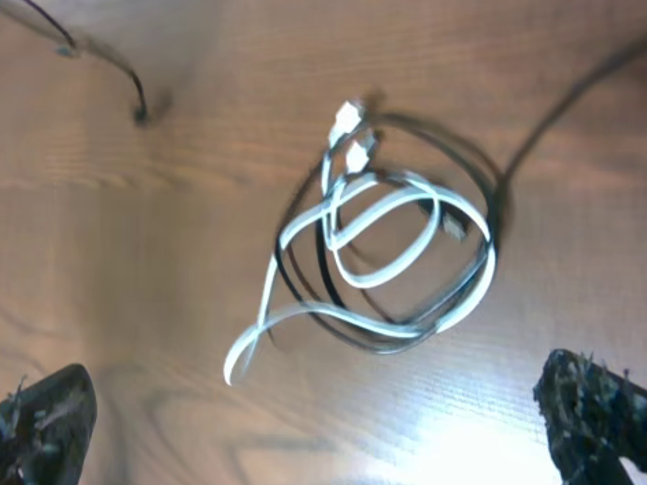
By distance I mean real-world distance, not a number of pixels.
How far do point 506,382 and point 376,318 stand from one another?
8.5cm

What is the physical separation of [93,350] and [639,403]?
0.519 m

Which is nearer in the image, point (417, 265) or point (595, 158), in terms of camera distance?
point (595, 158)

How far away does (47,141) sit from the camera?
0.585 metres

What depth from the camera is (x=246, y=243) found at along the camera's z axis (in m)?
0.364

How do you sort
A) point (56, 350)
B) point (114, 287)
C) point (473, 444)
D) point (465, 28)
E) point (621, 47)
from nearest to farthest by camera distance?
point (621, 47) < point (473, 444) < point (465, 28) < point (114, 287) < point (56, 350)

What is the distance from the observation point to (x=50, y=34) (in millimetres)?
609

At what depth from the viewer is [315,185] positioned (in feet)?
1.077

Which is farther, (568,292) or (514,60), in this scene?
(514,60)

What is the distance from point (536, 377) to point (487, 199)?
100mm

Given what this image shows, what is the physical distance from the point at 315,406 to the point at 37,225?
1.598 ft

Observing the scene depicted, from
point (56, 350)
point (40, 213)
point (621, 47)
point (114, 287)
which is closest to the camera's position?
point (621, 47)

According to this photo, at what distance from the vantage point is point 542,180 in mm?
245

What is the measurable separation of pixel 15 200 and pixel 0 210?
0.057 m

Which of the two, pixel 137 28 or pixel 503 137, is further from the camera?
pixel 137 28

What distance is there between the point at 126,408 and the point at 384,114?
1.236 ft

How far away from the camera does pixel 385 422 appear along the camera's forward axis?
0.284 metres

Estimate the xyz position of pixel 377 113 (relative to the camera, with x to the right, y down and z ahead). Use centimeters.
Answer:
(3.6, -8.8, 30.4)

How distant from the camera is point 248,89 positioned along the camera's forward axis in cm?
37.5

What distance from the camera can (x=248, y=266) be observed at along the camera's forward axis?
0.360 m

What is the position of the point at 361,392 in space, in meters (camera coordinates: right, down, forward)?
(0.025, 0.099, 0.296)

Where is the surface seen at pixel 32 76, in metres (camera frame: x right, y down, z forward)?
(-0.430, -0.246, 0.632)

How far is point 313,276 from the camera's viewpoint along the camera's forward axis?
32.4cm
